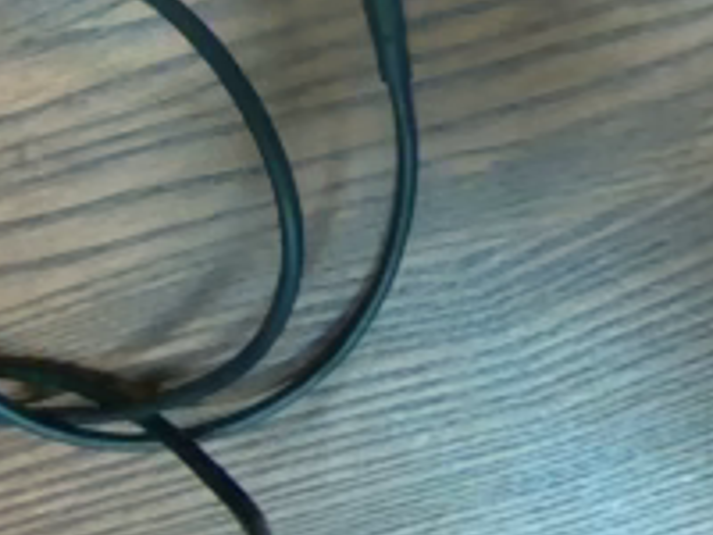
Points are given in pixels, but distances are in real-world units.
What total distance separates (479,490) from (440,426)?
0.019m

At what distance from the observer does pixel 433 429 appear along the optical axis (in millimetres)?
265

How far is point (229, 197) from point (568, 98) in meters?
0.074

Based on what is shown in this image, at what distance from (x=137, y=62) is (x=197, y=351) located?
0.213ft

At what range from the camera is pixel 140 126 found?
24.3 cm

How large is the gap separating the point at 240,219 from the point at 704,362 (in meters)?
0.106

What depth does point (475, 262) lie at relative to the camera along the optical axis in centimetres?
24.9

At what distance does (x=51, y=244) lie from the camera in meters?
0.255

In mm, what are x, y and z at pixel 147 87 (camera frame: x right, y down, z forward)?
(-42, -37, 240)

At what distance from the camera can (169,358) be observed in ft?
0.863

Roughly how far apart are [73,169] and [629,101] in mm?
116

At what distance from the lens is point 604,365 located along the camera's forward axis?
256 millimetres

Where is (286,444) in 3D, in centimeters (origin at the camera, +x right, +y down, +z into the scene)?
(-1.5, 3.9, 26.9)

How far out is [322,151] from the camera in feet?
0.794

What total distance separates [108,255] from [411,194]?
0.067m

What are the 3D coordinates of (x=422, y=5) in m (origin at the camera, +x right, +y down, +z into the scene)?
(0.014, -0.053, 0.229)

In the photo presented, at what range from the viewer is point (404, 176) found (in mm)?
240

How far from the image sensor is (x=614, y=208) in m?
0.242
